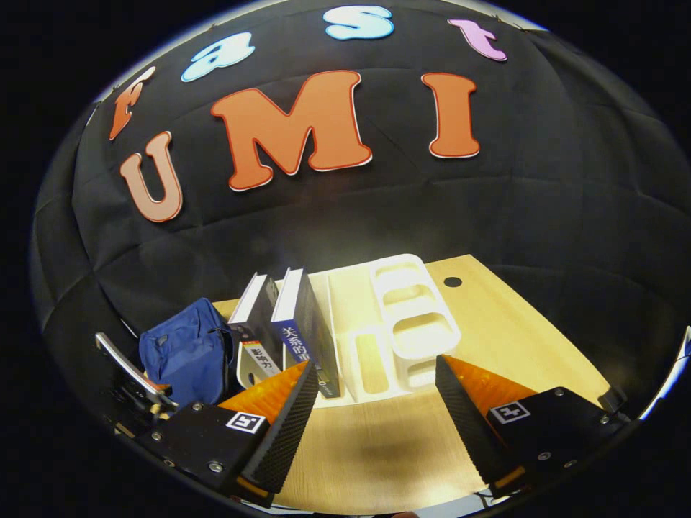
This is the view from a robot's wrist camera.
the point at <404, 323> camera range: 330 mm
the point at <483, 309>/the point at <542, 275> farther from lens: The point at <542, 275>
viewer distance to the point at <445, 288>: 583 mm
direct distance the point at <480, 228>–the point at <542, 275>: 383 mm
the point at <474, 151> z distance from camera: 486 mm
